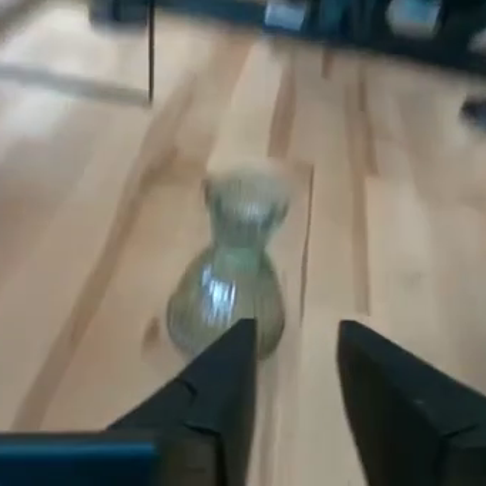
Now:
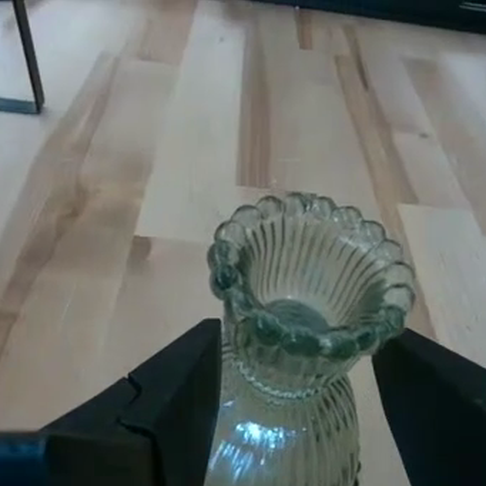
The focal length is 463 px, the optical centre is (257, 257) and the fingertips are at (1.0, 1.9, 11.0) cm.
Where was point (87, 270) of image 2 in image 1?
[175, 193]
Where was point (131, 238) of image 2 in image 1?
[201, 180]
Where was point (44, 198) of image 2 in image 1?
[152, 155]
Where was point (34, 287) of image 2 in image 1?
[147, 200]
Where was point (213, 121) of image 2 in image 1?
[255, 118]
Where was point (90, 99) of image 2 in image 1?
[179, 100]
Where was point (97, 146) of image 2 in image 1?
[184, 126]
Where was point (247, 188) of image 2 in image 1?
[273, 158]
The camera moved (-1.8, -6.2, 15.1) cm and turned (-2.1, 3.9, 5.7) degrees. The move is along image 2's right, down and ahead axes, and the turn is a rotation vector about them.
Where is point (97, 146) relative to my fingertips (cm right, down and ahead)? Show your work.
Match in image 1: (184, 126)
Lens distortion: small
With the camera's turn undone = (184, 126) rotated by (2.1, -3.9, -5.7) degrees = (136, 115)
Shift in x = 136 - 97 = 39 px
Pixels from centre = 136 - 257 = -121 px
Depth = (focal length * move right - pixels from centre * move ahead) / shift = (463 * (-1.8) - (-121) * 15.1) / 39 = (-833.4 - (-1827.1)) / 39 = 993.7 / 39 = 25.5 cm
Right of the camera = (x - centre x) * depth / focal length = (97 - 257) * 25.5 / 463 = -8.8 cm
Down from the camera = (y - centre y) * depth / focal length = (146 - 257) * 25.5 / 463 = -6.1 cm
Offset = (right, down, depth) - fingertips = (-8.8, -6.1, 25.5) - (1.0, 1.9, 11.0) = (-9.8, -8.0, 14.5) cm
Between the fingers? no
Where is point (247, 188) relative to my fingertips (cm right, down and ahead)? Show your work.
Match in image 1: (273, 158)
Lens distortion: small
With the camera's turn undone = (273, 158) rotated by (2.1, -3.9, -5.7) degrees = (231, 141)
Shift in y = 141 - 188 = -47 px
Pixels from centre = 141 - 257 = -116 px
Depth = (focal length * move down - pixels from centre * move ahead) / shift = (463 * (-6.2) - (-116) * 15.1) / (-47) = (-2870.6 - (-1751.6)) / (-47) = -1119 / (-47) = 23.8 cm
Right of the camera = (x - centre x) * depth / focal length = (247 - 257) * 23.8 / 463 = -0.5 cm
Down from the camera = (y - centre y) * depth / focal length = (188 - 257) * 23.8 / 463 = -3.5 cm
Offset = (right, down, depth) - fingertips = (-0.5, -3.5, 23.8) - (1.0, 1.9, 11.0) = (-1.5, -5.4, 12.8) cm
Between the fingers? no
